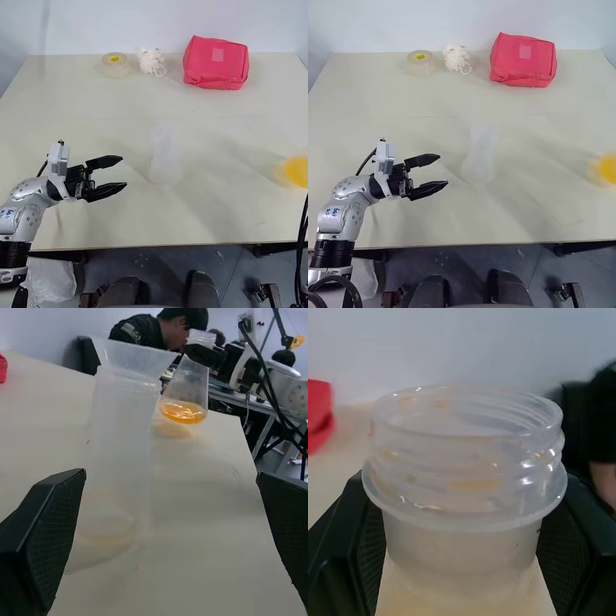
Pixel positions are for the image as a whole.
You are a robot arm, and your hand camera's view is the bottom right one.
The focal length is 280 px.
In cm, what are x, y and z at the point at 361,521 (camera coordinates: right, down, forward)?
(-2.2, 1.3, 5.9)

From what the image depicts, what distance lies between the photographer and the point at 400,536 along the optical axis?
0.067m

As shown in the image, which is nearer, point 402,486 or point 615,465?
point 402,486

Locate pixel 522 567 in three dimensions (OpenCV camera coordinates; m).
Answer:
(0.017, 0.029, 0.078)

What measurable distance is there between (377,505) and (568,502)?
0.045m

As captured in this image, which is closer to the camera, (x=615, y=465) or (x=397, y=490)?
(x=397, y=490)

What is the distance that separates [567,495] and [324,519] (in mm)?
57

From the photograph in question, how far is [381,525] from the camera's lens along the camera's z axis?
7.0cm

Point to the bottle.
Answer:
(465, 499)

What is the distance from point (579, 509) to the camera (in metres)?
0.065

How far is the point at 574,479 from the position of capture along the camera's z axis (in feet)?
0.238

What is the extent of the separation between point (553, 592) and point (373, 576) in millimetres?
45

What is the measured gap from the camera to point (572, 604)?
0.219 ft

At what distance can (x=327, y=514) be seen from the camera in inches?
2.38

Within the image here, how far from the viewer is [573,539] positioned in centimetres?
6.4

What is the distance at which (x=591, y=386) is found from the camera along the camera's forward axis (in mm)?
785

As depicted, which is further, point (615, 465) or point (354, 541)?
point (615, 465)

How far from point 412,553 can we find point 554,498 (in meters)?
0.037
